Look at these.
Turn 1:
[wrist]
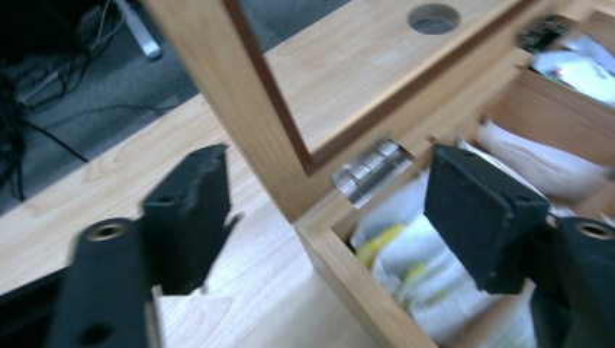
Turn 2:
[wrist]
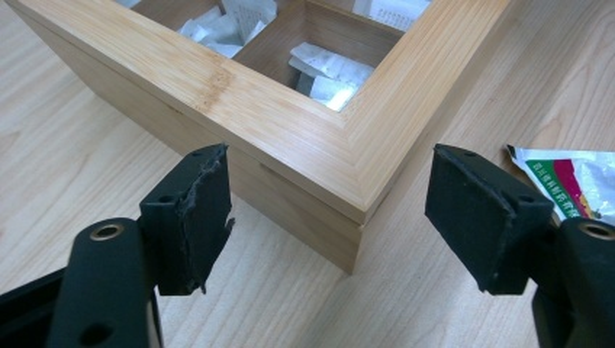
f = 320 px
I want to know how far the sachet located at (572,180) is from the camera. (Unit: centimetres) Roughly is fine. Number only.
15
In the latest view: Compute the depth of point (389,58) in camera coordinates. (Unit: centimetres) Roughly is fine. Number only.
11
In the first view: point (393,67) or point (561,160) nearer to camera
point (561,160)
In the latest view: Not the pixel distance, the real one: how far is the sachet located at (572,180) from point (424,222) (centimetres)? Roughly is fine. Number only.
7
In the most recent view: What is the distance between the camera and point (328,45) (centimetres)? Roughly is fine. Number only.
15
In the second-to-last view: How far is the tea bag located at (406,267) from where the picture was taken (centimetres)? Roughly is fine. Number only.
16
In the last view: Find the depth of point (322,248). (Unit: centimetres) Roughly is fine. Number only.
15
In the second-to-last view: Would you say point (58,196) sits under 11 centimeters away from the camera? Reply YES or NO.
NO.
